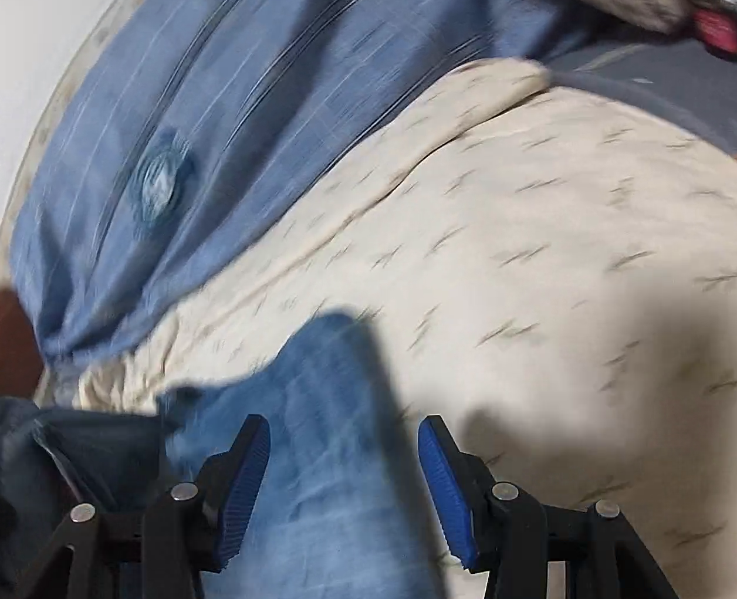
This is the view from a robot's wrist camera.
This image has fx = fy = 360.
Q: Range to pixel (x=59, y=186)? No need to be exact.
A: 434 mm
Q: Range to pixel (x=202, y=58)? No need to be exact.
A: 361 mm
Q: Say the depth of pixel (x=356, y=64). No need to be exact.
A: 347 mm
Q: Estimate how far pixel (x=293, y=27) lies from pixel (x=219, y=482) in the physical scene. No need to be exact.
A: 433 mm
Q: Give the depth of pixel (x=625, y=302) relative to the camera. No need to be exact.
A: 125 mm
